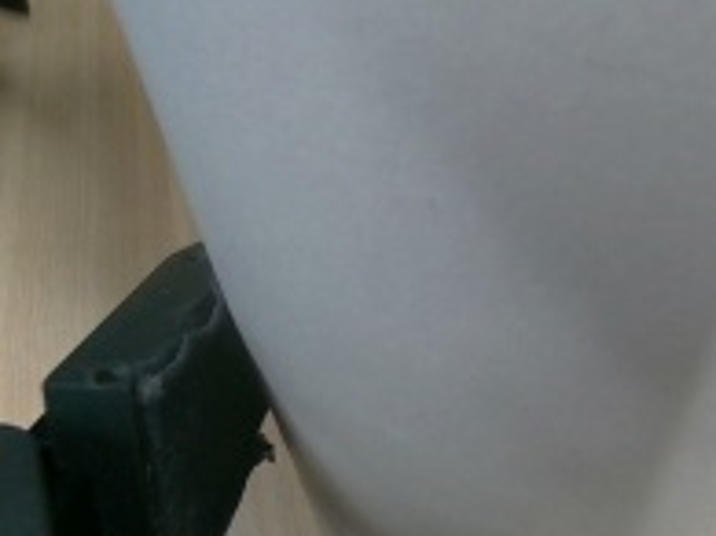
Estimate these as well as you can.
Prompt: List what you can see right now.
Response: a smooth pale grey-white object, a dark gripper finger, a light wood-look surface

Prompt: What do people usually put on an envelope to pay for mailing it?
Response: a postage stamp

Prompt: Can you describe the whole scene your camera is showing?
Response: A smooth, pale grey-white object with a curved edge fills most of the view. A dark, worn-looking gripper finger is at the lower left, right up against that edge. Behind them is a light brown surface that looks like wood.

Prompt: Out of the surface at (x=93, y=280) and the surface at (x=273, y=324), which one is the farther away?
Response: surface at (x=93, y=280)

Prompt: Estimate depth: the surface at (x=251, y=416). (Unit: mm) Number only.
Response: 88

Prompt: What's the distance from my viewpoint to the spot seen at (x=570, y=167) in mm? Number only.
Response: 47

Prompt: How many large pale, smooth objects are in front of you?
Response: There is one large pale, smooth object.

